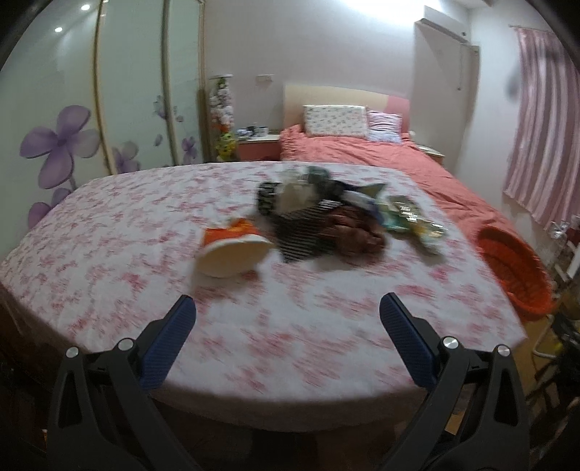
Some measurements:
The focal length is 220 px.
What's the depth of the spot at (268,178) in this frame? 50.0 cm
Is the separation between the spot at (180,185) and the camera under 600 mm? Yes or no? Yes
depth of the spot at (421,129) 222.4 cm
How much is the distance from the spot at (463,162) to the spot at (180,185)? 344.5 cm
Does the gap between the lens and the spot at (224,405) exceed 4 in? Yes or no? Yes
